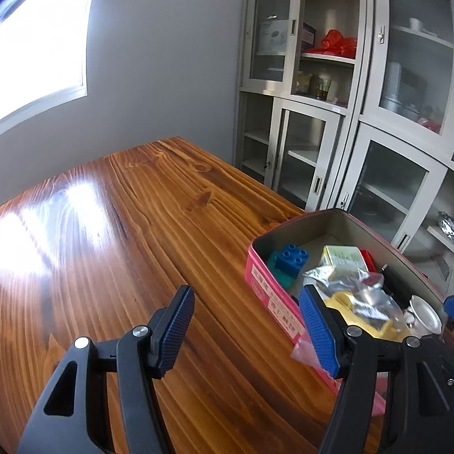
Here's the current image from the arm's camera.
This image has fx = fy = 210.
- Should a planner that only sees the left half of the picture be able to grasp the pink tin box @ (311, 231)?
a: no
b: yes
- a
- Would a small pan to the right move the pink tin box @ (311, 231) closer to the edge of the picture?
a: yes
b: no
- b
